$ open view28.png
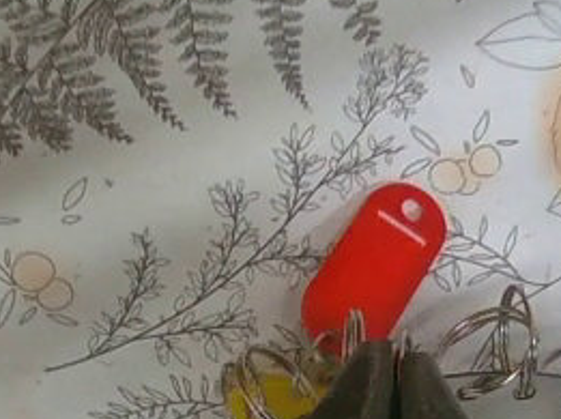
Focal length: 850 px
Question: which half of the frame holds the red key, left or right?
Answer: right

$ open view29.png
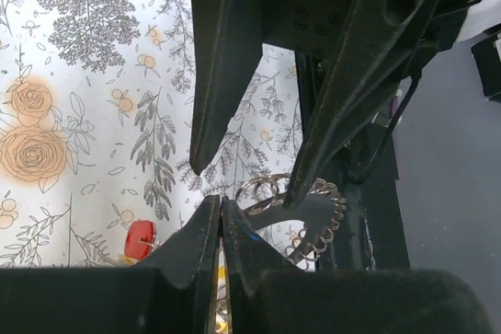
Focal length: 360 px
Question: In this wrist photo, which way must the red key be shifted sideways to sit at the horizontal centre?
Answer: right

